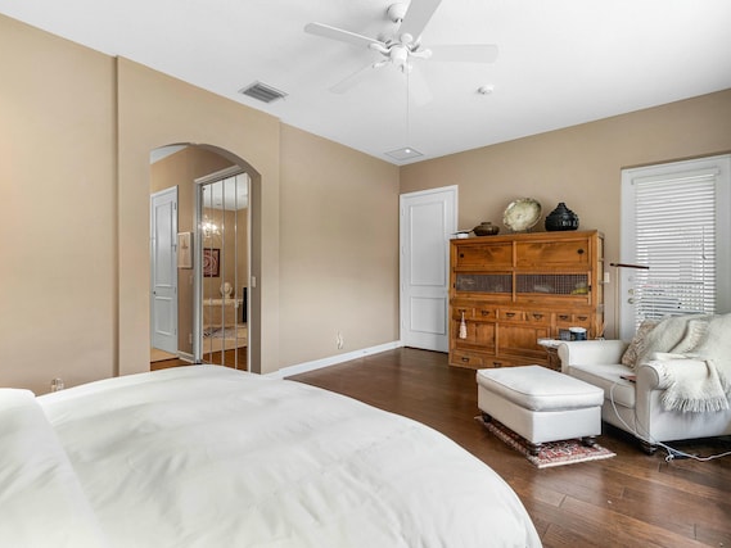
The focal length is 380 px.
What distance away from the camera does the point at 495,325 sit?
4318 mm

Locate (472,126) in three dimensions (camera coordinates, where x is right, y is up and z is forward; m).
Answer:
(1.21, 1.66, 4.28)

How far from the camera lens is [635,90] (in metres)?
3.34

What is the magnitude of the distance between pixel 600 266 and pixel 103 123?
4.65m

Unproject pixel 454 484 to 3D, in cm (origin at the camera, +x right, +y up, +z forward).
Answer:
(21, -50, 91)

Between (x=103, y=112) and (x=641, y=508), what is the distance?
426 centimetres

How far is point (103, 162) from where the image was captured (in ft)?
9.82

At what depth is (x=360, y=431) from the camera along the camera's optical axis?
1133 mm

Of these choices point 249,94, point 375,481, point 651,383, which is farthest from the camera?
point 249,94

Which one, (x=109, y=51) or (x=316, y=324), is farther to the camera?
(x=316, y=324)

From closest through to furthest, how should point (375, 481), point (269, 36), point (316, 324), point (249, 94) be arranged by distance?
point (375, 481) → point (269, 36) → point (249, 94) → point (316, 324)

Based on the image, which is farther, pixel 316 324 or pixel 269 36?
pixel 316 324

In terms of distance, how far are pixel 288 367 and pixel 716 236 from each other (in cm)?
442

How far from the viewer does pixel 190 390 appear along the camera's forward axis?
1.52 meters

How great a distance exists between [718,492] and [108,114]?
4.62 meters

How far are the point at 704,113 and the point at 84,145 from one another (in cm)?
522

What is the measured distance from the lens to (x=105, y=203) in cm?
301

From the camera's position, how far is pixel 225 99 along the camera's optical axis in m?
3.69

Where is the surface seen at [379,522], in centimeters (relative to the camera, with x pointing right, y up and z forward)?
(3, -50, 77)

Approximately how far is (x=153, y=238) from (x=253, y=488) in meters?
5.64

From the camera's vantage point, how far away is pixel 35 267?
2.70 metres

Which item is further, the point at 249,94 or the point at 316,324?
the point at 316,324

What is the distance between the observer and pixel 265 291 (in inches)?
160
